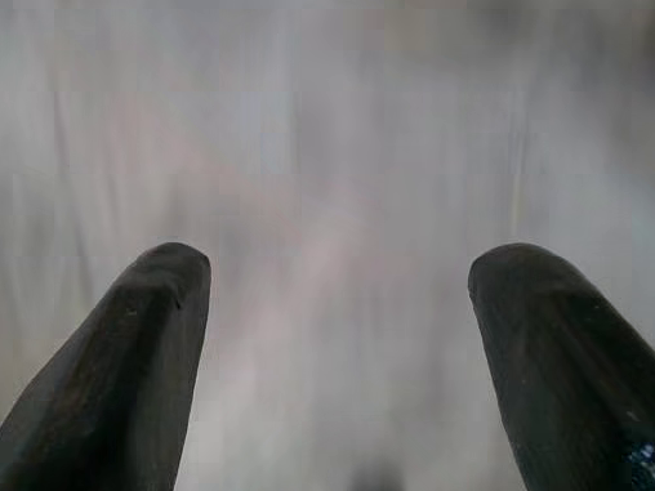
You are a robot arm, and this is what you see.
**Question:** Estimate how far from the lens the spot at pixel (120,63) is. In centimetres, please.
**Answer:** approximately 86.0 cm

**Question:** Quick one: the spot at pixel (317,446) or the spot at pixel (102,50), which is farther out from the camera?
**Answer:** the spot at pixel (102,50)

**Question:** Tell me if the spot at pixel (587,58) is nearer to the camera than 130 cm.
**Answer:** yes

